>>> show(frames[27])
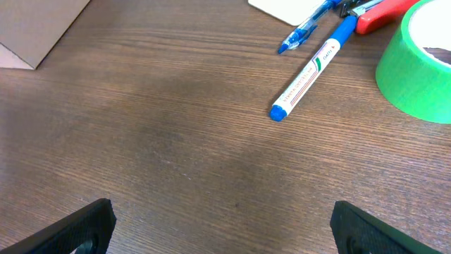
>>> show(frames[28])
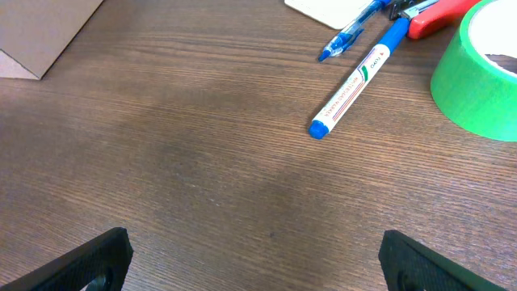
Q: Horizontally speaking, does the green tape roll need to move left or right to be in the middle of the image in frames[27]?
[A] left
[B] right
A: A
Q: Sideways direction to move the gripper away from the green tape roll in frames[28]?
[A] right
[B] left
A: B
